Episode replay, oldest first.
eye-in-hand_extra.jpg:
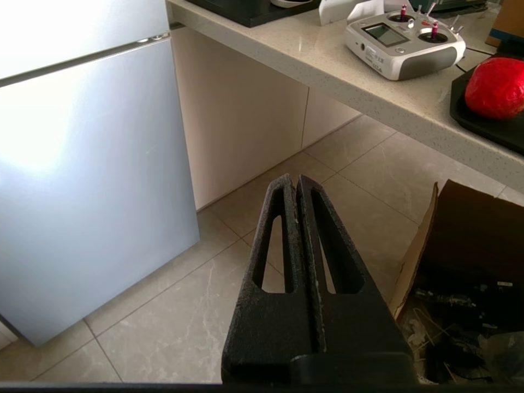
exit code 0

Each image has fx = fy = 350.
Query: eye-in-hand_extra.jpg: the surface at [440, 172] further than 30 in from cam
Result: Yes.
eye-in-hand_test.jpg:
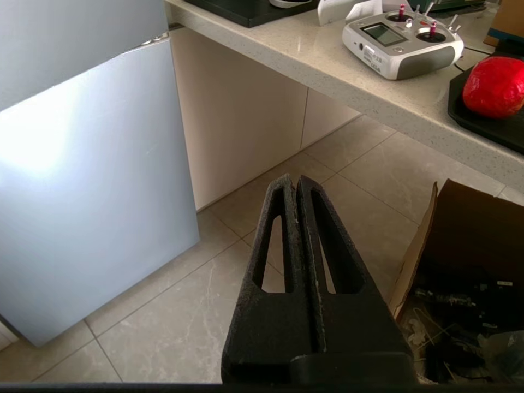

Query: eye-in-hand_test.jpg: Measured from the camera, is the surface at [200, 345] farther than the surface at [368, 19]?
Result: Yes.
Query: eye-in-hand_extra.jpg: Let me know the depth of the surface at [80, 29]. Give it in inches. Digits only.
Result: 26.9
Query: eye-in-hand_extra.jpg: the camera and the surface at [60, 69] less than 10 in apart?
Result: No.
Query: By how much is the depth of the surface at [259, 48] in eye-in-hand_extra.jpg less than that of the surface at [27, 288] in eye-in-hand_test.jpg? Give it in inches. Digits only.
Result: 9.0
